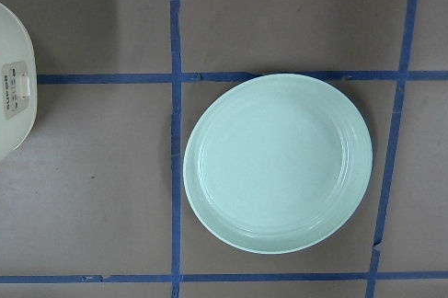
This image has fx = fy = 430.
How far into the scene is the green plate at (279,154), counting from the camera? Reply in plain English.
It's roughly 46.3 cm from the lens.

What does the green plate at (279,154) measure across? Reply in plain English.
About 20.0 cm.

